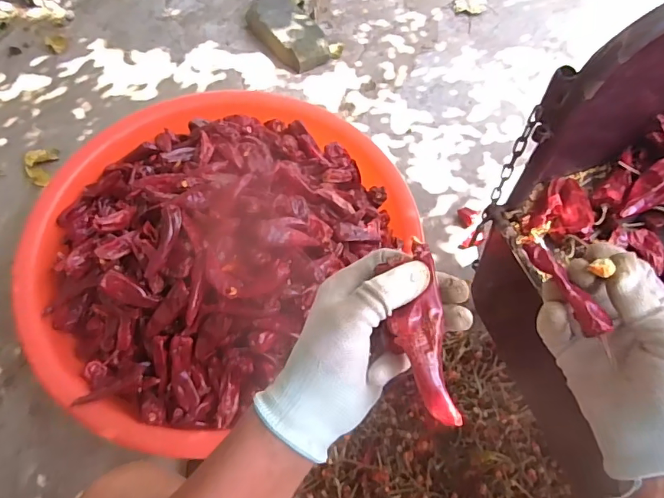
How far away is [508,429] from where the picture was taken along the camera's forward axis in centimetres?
70.1

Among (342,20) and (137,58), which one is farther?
(342,20)

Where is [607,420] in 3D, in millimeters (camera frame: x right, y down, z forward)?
(165, 103, 279)

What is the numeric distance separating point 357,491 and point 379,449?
0.221ft

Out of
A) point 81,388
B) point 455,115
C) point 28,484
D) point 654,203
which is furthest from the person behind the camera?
point 455,115

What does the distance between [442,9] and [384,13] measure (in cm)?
16.2

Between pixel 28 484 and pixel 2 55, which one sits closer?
pixel 28 484

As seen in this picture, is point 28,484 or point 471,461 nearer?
point 471,461

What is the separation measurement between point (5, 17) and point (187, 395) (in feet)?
3.826

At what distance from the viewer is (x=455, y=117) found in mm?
1099

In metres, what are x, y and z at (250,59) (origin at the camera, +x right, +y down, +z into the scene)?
(-0.197, -0.457, 1.128)

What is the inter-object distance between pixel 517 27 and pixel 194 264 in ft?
3.691

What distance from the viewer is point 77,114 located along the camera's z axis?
1.057 metres

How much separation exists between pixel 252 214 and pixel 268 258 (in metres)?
0.069

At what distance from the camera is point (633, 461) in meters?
0.262

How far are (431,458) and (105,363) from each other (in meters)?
0.476

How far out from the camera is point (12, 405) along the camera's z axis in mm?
804

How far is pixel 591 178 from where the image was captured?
20.57 inches

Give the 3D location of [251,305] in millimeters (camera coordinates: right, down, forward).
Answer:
(-103, 72, 593)

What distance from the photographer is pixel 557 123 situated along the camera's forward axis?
1.336 ft

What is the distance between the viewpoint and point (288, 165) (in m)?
0.671

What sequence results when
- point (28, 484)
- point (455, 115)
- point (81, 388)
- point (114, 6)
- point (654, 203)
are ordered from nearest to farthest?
point (654, 203), point (81, 388), point (28, 484), point (455, 115), point (114, 6)

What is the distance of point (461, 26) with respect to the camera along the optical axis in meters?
1.256
